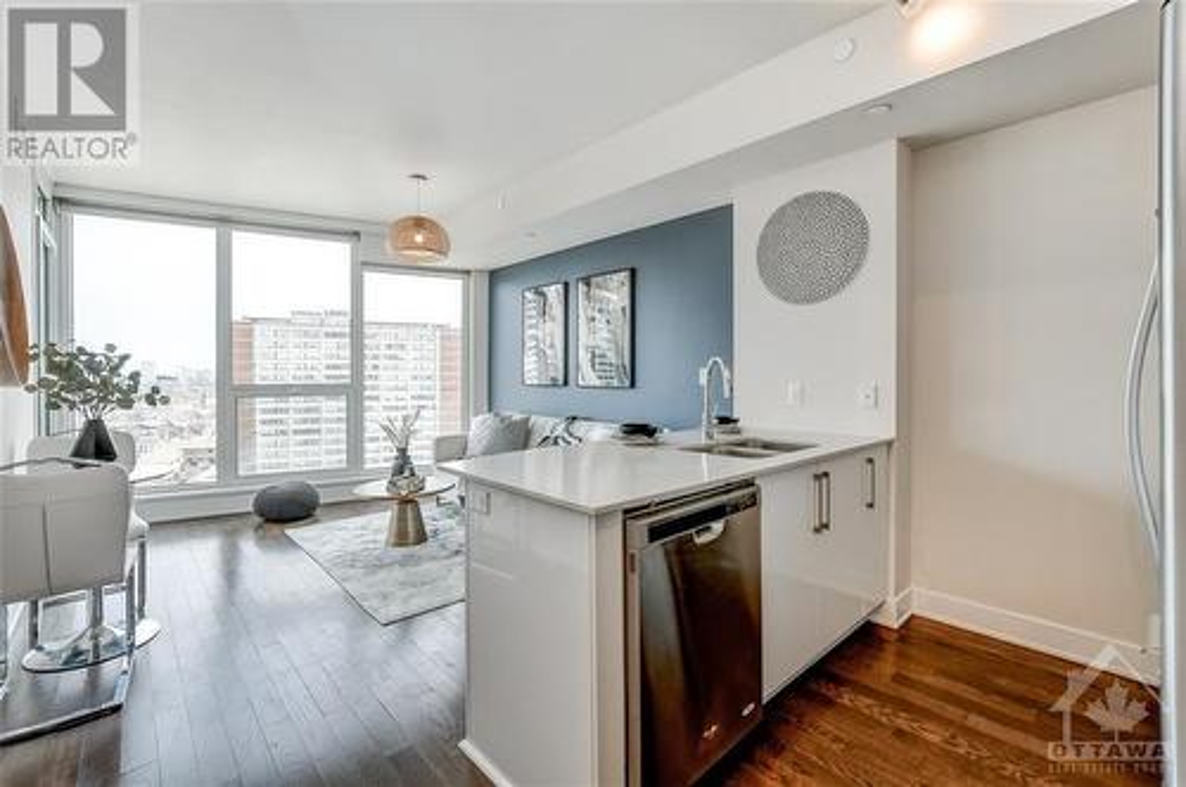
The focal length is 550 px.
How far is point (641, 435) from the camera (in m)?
2.628
